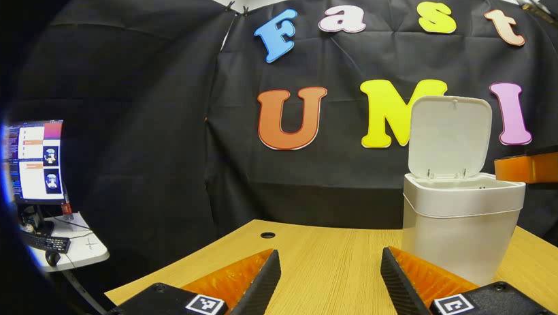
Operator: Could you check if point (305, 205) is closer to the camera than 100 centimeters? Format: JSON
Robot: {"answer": true}
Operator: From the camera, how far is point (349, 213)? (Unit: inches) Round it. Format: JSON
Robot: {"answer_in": 27}
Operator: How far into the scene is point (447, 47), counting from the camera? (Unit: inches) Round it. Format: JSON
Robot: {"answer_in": 25}
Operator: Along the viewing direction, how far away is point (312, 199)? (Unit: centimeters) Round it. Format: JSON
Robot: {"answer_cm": 76}
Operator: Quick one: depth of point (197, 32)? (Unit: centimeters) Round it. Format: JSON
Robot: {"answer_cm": 102}
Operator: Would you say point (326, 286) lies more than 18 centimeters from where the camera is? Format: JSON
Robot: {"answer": true}
